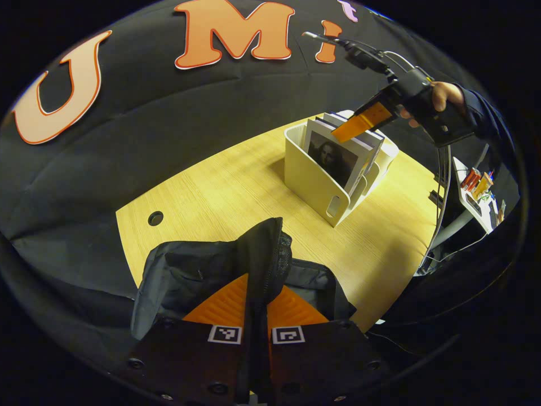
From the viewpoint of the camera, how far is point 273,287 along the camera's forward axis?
0.371 ft

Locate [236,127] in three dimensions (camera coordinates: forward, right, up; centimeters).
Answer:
(65.6, -12.8, 34.6)

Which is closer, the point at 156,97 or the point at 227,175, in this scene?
the point at 156,97

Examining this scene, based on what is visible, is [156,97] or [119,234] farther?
[119,234]

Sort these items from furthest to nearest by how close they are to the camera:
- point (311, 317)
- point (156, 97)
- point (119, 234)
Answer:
point (119, 234) > point (156, 97) > point (311, 317)

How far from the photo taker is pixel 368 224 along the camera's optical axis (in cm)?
50.1

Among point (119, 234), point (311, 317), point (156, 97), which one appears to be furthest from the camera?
point (119, 234)

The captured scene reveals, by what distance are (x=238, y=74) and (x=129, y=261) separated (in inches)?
31.65

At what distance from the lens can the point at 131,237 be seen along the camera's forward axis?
0.489m

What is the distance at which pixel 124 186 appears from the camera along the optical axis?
49.7cm

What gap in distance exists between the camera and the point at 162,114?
16.28 inches

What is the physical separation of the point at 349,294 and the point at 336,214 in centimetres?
24.1

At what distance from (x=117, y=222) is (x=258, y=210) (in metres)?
0.577

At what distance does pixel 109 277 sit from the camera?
428 millimetres

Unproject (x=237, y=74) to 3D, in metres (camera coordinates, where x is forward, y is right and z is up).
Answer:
(0.454, -0.096, 0.492)

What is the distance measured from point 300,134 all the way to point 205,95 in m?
0.341

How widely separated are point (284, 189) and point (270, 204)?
8.7 centimetres

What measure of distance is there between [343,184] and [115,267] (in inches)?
33.81

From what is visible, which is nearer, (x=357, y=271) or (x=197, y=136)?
(x=357, y=271)

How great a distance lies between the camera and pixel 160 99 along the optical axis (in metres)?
0.365

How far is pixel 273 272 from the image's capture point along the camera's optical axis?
0.123 meters

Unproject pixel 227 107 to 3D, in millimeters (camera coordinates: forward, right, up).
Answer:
(551, -146, 392)

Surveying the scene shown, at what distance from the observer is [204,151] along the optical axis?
648 mm
